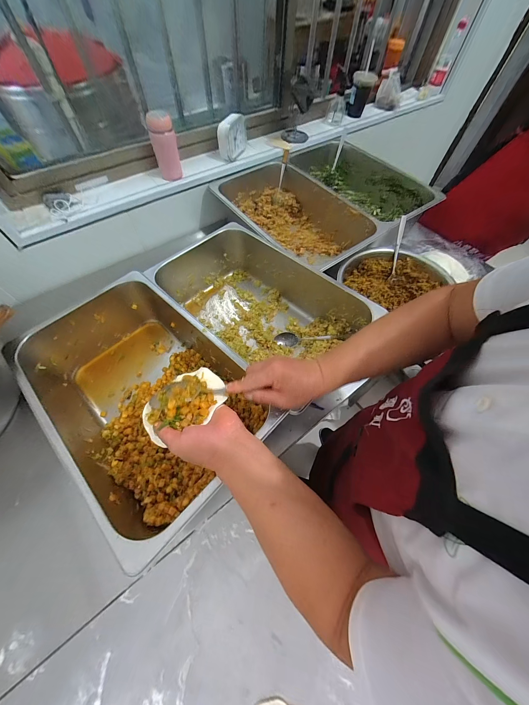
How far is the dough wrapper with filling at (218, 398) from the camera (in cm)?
35.4
